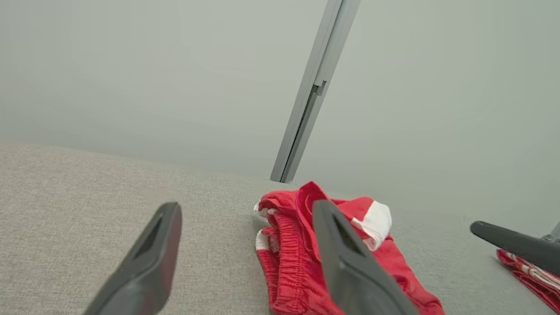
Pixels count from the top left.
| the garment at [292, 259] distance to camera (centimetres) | 25.6 |
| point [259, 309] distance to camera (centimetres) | 25.8 |
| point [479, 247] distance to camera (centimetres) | 50.6 |
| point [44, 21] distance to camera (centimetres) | 56.4 |
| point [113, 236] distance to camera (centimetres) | 28.2 |
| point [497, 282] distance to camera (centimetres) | 41.7 |
